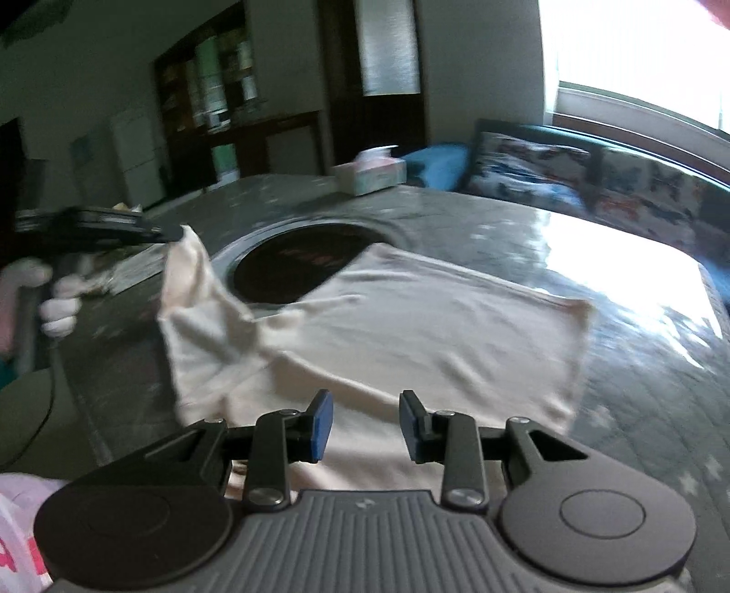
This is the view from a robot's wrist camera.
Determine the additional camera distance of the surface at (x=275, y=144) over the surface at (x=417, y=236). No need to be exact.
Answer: The gap is 223 centimeters.
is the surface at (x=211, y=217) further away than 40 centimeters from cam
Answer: yes
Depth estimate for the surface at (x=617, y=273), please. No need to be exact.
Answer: I'd say 36 centimeters.
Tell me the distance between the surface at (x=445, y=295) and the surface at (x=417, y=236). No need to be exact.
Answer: About 17 centimeters.
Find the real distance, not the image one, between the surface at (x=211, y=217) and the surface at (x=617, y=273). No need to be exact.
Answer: 76 centimeters
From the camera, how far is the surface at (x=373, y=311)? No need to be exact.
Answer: Somewhere near 34 centimeters.
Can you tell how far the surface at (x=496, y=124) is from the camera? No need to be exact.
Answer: Around 163 centimeters.
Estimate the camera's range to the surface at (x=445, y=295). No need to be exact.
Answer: Estimated at 35 centimeters.
